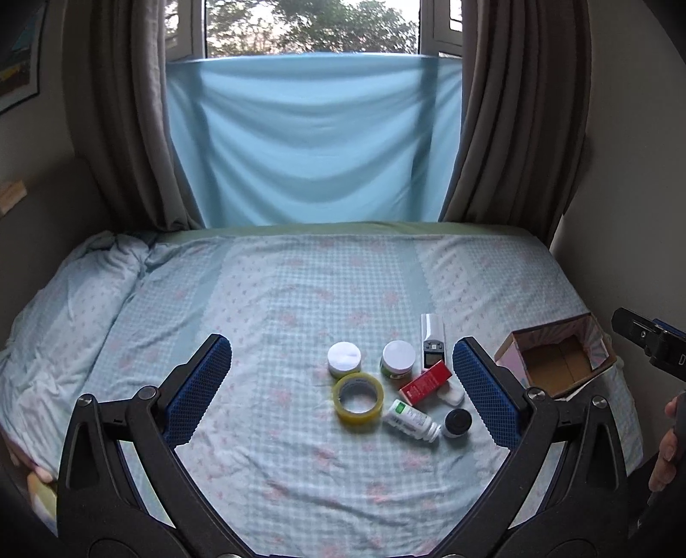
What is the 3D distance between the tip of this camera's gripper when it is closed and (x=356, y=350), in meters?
0.416

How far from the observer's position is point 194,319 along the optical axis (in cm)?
60.9

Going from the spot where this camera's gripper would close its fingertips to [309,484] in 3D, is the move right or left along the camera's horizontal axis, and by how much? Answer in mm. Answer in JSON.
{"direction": "left", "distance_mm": 57}

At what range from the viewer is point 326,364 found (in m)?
0.534

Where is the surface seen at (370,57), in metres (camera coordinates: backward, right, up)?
(-0.755, 0.102, 0.761)

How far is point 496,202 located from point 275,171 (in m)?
0.936

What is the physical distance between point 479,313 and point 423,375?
0.904 ft

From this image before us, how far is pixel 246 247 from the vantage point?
82.8 centimetres

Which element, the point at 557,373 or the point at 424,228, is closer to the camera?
the point at 557,373

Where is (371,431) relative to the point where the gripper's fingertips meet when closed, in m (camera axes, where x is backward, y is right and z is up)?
(-0.290, 0.054, -0.280)

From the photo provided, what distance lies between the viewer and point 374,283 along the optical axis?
2.340 ft

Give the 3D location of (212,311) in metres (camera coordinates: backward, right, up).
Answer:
(-0.631, -0.345, -0.128)

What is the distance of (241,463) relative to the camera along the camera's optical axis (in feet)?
1.159

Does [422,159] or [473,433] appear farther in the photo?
[422,159]

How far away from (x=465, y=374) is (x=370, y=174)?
3.465 feet

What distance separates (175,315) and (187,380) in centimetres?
68.2

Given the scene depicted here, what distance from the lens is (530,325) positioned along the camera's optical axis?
573 mm

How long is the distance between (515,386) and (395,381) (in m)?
0.485

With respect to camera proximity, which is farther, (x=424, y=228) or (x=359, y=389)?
(x=424, y=228)

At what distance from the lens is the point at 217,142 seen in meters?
0.929

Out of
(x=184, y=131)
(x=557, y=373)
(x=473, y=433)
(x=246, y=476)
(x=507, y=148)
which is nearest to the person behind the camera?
(x=246, y=476)

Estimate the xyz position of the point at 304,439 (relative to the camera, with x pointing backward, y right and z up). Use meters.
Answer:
(-0.405, -0.071, -0.326)

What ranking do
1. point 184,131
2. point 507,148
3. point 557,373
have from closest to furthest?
1. point 557,373
2. point 507,148
3. point 184,131

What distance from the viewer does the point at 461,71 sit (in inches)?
30.07

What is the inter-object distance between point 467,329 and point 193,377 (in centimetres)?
64.2

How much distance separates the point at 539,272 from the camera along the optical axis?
0.724m

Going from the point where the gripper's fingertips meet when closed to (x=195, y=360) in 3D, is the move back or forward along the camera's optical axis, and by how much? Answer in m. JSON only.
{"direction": "back", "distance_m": 0.046}
